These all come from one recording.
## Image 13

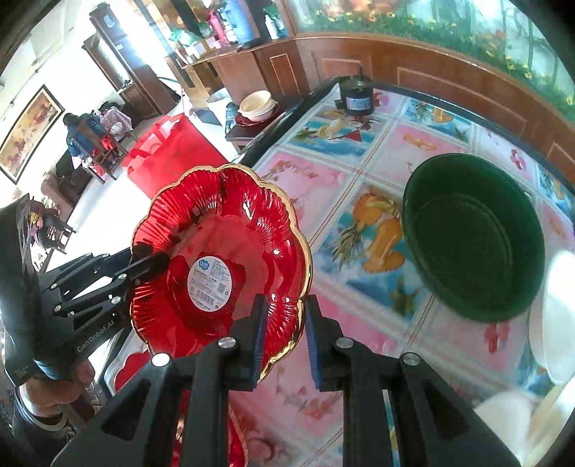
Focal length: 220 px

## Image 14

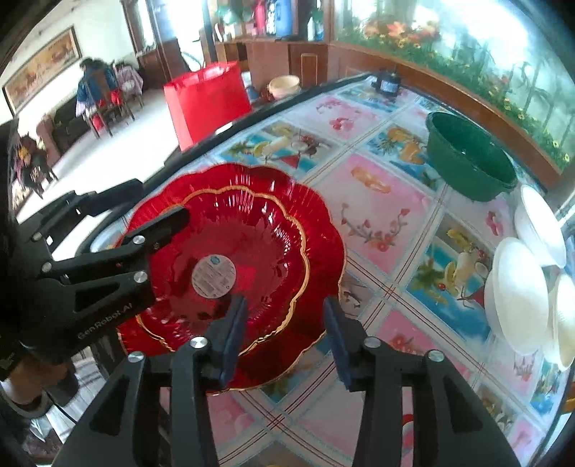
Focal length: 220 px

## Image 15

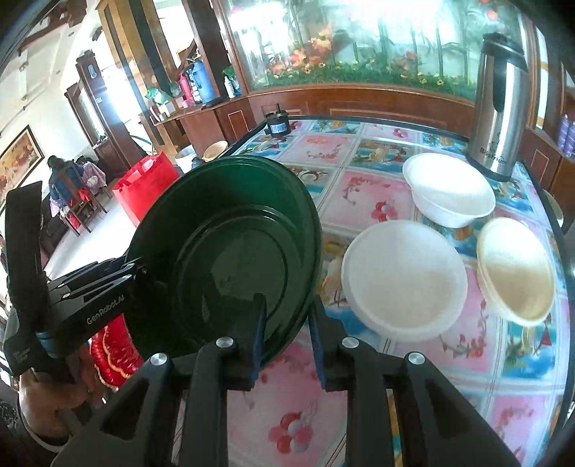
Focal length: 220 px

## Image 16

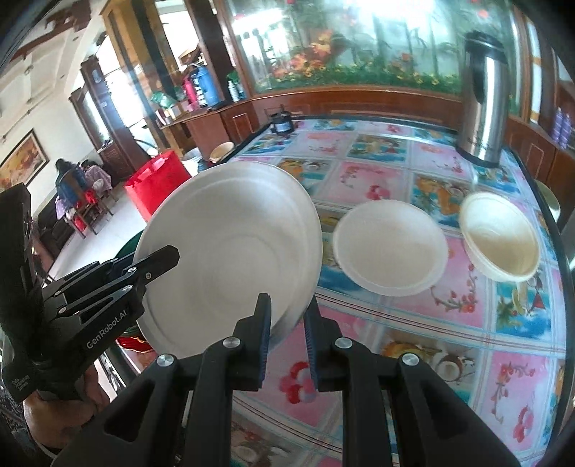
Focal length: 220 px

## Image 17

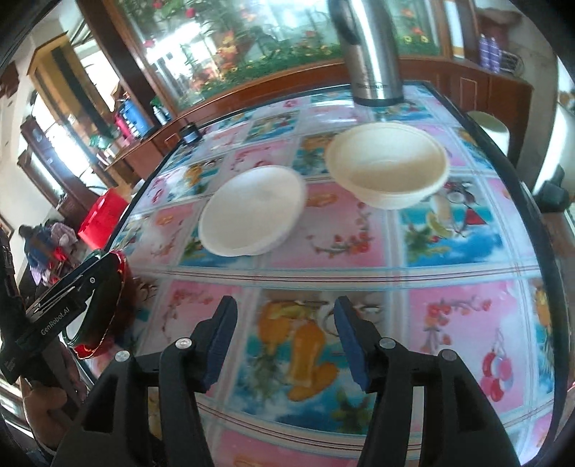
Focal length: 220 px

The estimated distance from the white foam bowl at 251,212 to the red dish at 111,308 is 23.4 centimetres.
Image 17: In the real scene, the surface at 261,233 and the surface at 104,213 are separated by 72.2 centimetres, point to point.
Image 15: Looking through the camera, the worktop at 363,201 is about 31.5 centimetres away.
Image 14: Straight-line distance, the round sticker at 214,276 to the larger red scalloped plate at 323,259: 9.6 centimetres.
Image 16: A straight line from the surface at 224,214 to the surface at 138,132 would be 424.3 centimetres long.
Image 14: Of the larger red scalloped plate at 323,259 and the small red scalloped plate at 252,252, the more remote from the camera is the small red scalloped plate.
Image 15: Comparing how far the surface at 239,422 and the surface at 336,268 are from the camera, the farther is the surface at 336,268.
